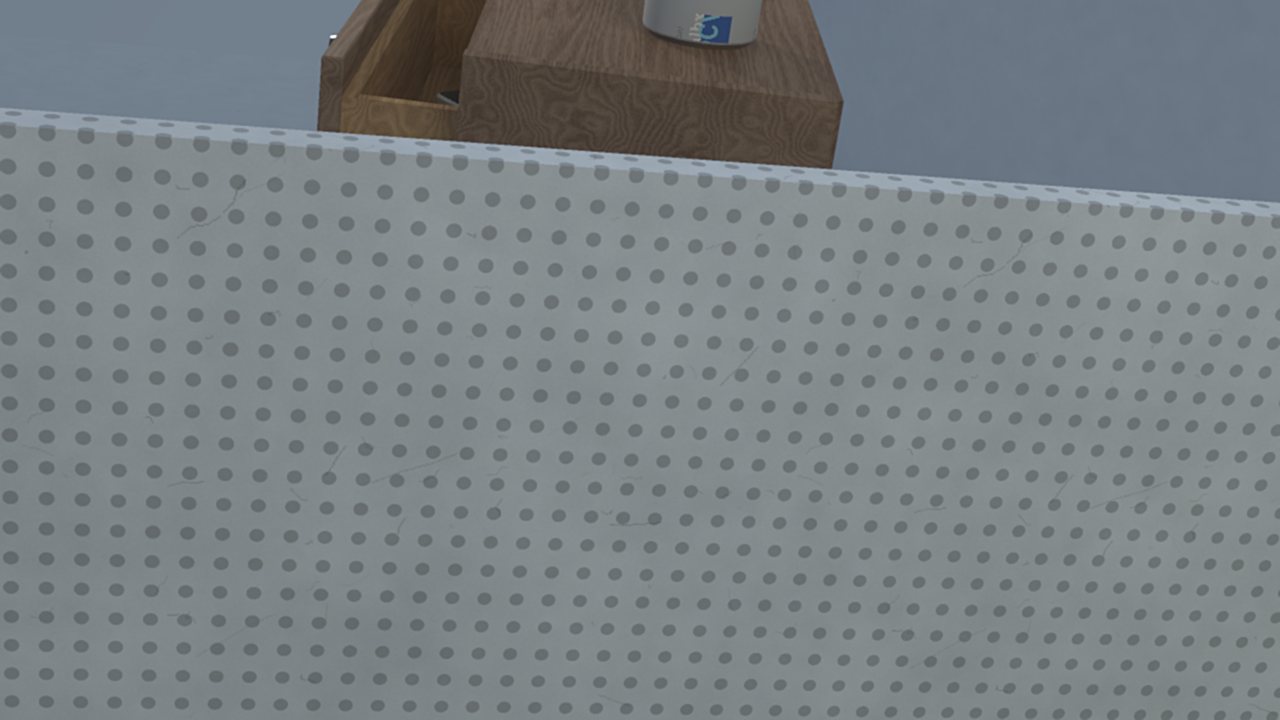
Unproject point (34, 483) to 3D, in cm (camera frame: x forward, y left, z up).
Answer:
(69.6, 23.0, -4.7)

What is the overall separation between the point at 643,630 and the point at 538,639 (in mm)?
44

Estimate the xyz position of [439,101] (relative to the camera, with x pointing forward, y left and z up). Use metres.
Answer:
(1.305, 0.143, 0.184)

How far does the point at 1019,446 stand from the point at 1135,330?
0.067 meters

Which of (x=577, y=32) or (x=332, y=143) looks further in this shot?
(x=577, y=32)

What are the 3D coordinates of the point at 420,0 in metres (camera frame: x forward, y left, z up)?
(1.253, 0.150, 0.245)

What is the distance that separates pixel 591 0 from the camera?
111.1 centimetres

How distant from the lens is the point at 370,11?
3.525 ft

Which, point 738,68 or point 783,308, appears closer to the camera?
point 783,308

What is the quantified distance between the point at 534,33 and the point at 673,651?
0.394 m

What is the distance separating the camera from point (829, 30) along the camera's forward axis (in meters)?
5.143

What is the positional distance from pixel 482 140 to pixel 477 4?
1.475 feet

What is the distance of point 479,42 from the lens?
0.981 meters

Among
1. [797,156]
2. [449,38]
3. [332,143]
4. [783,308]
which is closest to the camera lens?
[332,143]

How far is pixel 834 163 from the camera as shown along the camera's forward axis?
5199 millimetres

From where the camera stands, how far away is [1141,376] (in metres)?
0.758

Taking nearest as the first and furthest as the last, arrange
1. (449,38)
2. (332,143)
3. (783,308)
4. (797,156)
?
(332,143) < (783,308) < (797,156) < (449,38)

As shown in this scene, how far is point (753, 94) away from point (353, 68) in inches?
8.88

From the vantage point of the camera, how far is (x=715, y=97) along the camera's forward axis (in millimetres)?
959

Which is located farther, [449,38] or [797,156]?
[449,38]

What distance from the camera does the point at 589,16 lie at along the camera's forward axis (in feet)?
3.514

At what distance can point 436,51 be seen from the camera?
140.4 centimetres

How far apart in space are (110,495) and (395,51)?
1.643 ft
